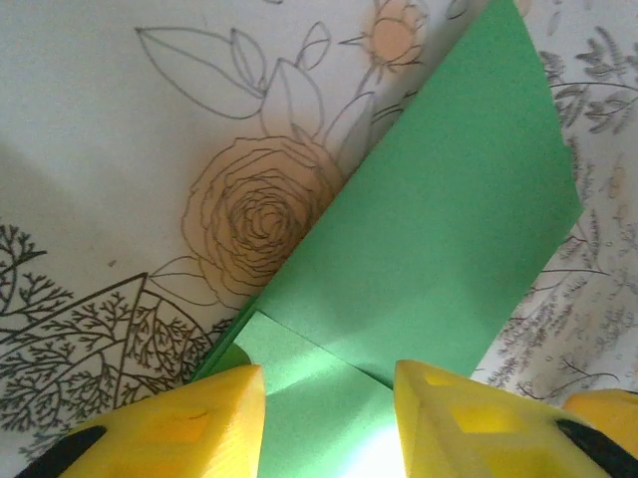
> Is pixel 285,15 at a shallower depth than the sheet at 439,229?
yes
